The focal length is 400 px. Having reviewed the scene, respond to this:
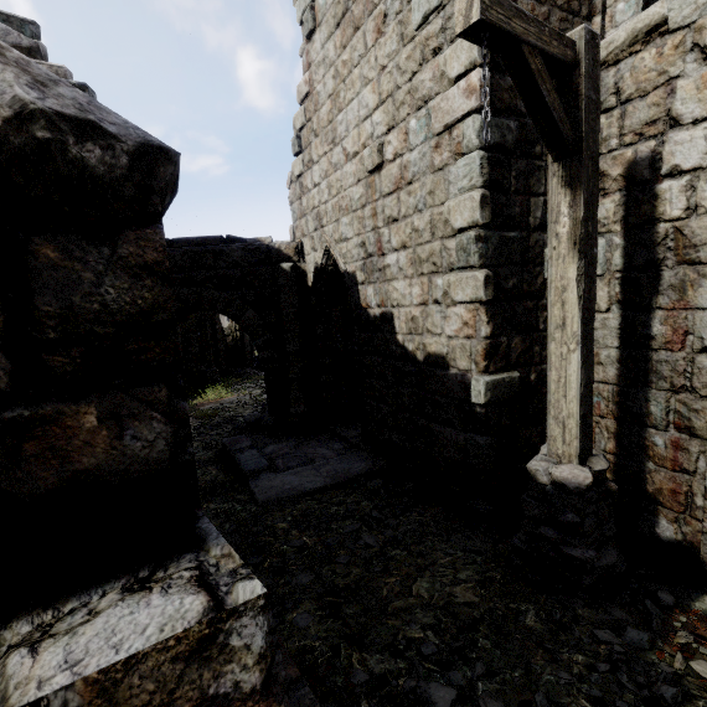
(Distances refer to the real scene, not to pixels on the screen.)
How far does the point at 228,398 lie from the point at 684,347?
54.1 feet

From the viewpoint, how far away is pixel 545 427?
5.41m

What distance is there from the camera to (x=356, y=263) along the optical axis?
23.4 feet

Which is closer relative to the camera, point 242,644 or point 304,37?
point 242,644

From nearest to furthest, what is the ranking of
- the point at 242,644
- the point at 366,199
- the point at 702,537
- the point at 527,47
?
1. the point at 242,644
2. the point at 527,47
3. the point at 702,537
4. the point at 366,199

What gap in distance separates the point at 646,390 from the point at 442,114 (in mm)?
3828

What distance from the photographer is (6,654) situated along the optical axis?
2.69ft

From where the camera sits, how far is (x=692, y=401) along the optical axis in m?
3.96

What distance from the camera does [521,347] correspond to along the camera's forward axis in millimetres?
5067

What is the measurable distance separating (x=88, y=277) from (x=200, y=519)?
0.85m

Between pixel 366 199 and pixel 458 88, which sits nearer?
pixel 458 88

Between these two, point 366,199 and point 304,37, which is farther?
point 304,37

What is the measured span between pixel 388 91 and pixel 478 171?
227 cm

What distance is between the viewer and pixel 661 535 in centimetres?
425

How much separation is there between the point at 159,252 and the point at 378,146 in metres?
5.56

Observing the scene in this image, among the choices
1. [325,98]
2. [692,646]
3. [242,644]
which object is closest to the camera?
[242,644]

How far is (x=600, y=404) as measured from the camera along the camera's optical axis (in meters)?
4.74

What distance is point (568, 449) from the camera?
146 inches

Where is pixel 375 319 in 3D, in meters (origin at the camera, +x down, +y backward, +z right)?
(-0.57, -6.81, 0.35)

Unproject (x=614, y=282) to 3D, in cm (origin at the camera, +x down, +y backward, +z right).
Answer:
(-77, -448, 284)

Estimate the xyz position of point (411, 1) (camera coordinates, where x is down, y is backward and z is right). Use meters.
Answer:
(-4.35, -5.14, 0.70)

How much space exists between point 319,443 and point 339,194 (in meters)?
4.89

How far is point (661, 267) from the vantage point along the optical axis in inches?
161
